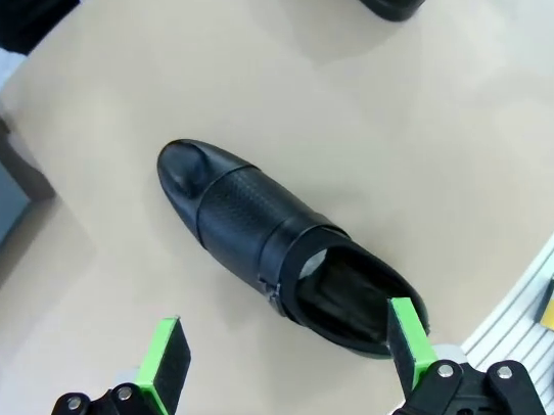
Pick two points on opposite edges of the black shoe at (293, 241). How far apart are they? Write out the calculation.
Actual span ~ 7.3 cm
Endpoints: (257, 289), (316, 212)
Span in the image = sqrt((316 - 257)**2 + (289 - 212)**2) = 97 px
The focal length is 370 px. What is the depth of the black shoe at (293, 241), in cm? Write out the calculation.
Depth = focal length * actual span / span in the image = 370 * 7.3 / 97 = 27.8 cm
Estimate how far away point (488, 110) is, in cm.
34.5
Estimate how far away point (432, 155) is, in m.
0.344
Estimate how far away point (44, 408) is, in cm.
33.7
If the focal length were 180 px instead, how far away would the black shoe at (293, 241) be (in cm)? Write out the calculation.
Depth = focal length * actual span / span in the image = 180 * 7.3 / 97 = 13.5 cm
